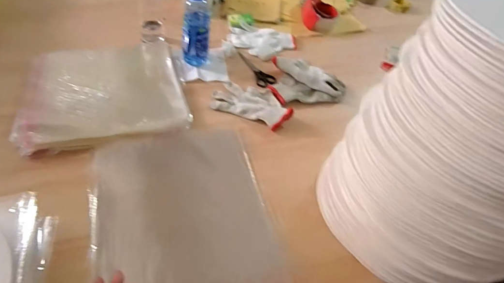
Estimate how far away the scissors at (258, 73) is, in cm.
87.3
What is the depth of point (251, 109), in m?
0.747
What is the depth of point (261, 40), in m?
0.942
